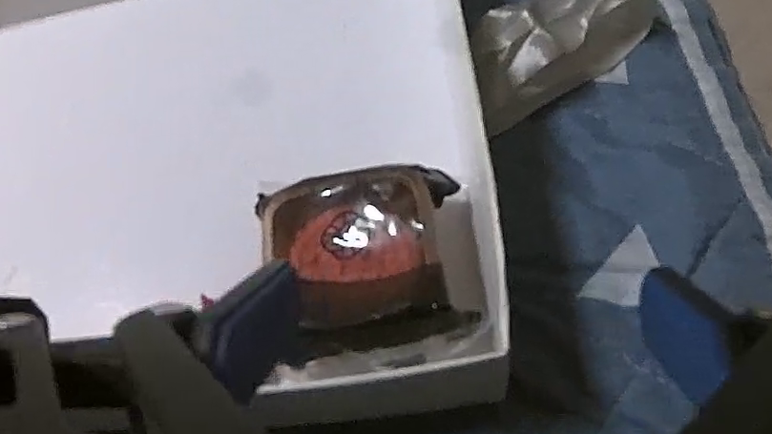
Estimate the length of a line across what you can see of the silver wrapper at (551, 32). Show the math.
Physical size ≈ 5.0 cm
Edge pixels: (533, 0), (582, 85)
Size in pixels = sqrt((582 - 533)^2 + (85 - 0)^2) = 98 px
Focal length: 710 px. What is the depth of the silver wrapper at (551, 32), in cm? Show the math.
Distance = focal length * physical size / size in pixels = 710 * 5.0 / 98 = 36.2 cm
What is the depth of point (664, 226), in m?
0.290
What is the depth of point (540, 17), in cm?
35.0
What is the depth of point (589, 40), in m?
0.344
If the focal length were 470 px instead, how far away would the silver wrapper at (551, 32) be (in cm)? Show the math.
Distance = focal length * physical size / size in pixels = 470 * 5.0 / 98 = 24.0 cm
